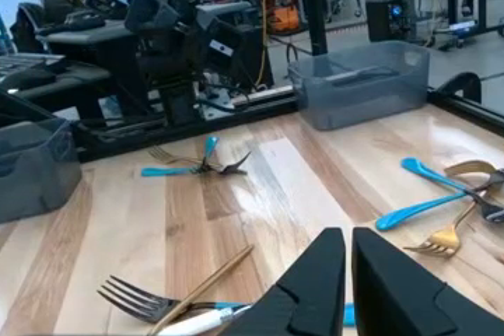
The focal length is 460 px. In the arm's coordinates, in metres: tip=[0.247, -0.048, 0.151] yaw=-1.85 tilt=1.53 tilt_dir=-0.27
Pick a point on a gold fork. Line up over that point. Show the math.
Gold fork: pixel (443, 244)
Going straight down, the gripper lands: below the image
Gap right in the image ~ 0.074 m
Gap up in the image ~ 0.224 m
Image right, in the arm's axes = (cos(yaw), sin(yaw)) = (cos(-1.85), sin(-1.85)) = (-0.276, -0.961)
Image up, in the arm's axes = (-sin(yaw), cos(yaw)) = (0.961, -0.276)
Move = gap right * image right + gap up * image up = 0.074 * (-0.276, -0.961) + 0.224 * (0.961, -0.276) = (0.195, -0.133) m
Goal = tip + move = (0.247, -0.048) + (0.195, -0.133) = (0.442, -0.181) m
Distance to move = sqrt(0.195**2 + (-0.133)**2) = 0.236 m
Lined up before moving (within 0.02 m)? 0.236 >= 0.02, so no
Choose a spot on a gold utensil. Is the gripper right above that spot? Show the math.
Gold utensil: pixel (240, 256)
Going straight down, the gripper lands: below the image
Gap right in the image ~ -0.097 m
Gap up in the image ~ 0.244 m
Image right, in the arm's axes = (cos(yaw), sin(yaw)) = (cos(-1.85), sin(-1.85)) = (-0.276, -0.961)
Image up, in the arm's axes = (-sin(yaw), cos(yaw)) = (0.961, -0.276)
Move = gap right * image right + gap up * image up = -0.097 * (-0.276, -0.961) + 0.244 * (0.961, -0.276) = (0.261, 0.026) m
Goal = tip + move = (0.247, -0.048) + (0.261, 0.026) = (0.508, -0.022) m
Distance to move = sqrt(0.261**2 + 0.026**2) = 0.262 m
Lined up (within 0.02 m)? 0.262 >= 0.02, so no
